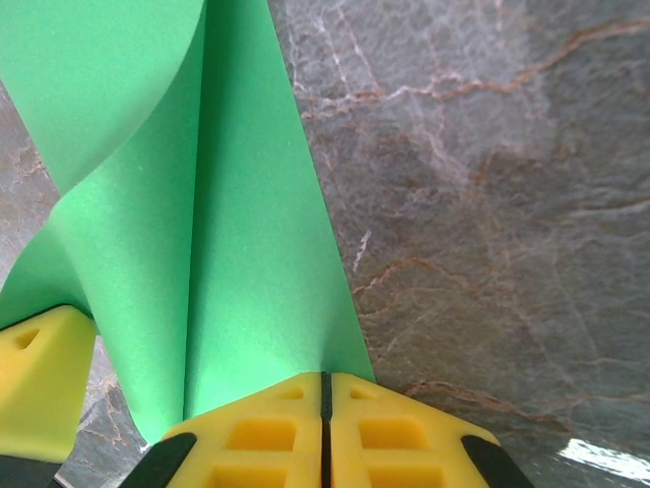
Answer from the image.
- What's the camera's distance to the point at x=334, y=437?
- 63 millimetres
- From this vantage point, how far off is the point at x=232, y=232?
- 86 millimetres
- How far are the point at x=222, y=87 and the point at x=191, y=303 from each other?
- 57 millimetres
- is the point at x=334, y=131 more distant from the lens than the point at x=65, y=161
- no
